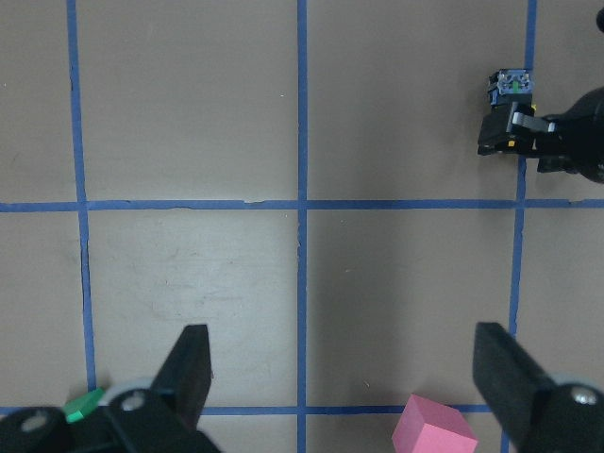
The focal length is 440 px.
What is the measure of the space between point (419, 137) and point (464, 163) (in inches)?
2.26

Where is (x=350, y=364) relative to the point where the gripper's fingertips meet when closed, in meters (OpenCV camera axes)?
(0.035, 0.120, 0.341)

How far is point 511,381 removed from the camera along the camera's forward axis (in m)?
0.116

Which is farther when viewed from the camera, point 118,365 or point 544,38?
point 118,365

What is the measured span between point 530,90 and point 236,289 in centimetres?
37.0

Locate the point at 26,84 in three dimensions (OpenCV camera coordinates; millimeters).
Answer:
(-297, -148, 460)

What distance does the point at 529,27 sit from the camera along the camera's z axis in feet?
1.521

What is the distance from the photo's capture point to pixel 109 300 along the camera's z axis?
0.488m

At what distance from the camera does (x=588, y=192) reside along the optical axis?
48.2 centimetres

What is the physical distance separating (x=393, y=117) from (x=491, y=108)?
0.106 metres

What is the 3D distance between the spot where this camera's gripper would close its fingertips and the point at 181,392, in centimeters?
6.4

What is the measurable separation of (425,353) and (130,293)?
1.103ft

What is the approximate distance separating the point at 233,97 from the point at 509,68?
28.5 cm

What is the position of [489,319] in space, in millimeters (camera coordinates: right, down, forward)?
(202, 106, 497)

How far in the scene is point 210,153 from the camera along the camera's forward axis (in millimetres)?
472

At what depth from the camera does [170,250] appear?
0.483 meters

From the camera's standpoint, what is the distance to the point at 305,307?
0.492 meters

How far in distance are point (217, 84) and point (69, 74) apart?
0.508 feet

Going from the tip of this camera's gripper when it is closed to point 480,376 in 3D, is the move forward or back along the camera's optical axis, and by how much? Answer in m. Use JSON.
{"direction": "back", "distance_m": 0.021}

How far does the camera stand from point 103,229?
0.479 metres

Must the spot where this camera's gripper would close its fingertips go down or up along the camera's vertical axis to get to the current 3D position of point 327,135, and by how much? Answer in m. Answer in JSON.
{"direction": "up", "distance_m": 0.135}

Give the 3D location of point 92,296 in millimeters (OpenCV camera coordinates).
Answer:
(-241, 79, 487)

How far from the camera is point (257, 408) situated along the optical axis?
1.655 feet
